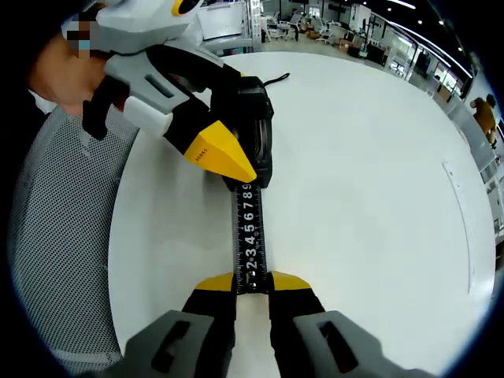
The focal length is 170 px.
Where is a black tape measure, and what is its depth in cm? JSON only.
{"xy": [250, 268], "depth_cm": 11.3}
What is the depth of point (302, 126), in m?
0.194
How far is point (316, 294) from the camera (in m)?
0.114
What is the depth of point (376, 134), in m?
0.189
